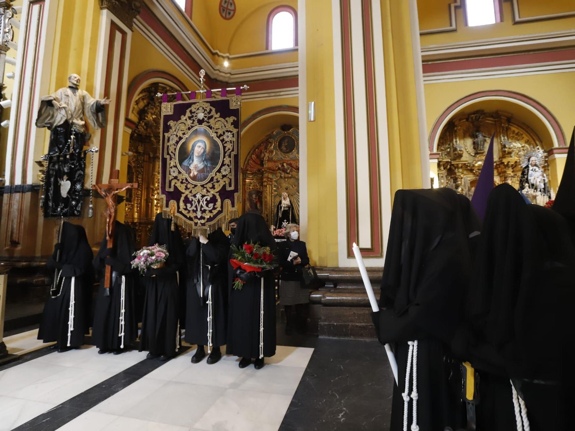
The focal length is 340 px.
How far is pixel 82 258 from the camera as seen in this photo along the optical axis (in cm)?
408

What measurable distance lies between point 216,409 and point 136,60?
8522 mm

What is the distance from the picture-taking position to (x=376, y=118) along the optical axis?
4653 millimetres

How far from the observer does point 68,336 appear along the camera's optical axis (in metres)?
3.92

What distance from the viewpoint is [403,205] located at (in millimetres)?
1429

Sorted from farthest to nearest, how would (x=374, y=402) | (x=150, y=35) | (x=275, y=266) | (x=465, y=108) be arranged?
(x=465, y=108) > (x=150, y=35) > (x=275, y=266) > (x=374, y=402)

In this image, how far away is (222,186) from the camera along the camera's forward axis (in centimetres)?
410

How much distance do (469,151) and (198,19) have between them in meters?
10.5

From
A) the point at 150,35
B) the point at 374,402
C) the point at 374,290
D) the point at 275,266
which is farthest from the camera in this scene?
the point at 150,35

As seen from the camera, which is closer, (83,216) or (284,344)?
(284,344)

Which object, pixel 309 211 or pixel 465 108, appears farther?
pixel 465 108

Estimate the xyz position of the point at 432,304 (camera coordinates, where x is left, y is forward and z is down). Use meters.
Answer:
(-0.56, 1.27, 0.34)

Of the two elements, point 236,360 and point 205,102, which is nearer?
point 236,360

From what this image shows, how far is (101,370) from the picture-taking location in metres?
3.29

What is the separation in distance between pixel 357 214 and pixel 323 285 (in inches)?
43.8

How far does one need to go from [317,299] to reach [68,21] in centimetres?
737

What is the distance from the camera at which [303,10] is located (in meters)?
5.50

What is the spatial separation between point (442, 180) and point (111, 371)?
1118 centimetres

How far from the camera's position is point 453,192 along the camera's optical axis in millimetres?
1463

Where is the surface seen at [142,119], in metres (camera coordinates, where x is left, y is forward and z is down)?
(4.01, 9.56, -2.69)

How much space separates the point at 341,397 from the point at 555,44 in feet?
41.5

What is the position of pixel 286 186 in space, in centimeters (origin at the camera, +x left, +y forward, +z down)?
(3, 1256, -109)

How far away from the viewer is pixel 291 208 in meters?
12.2
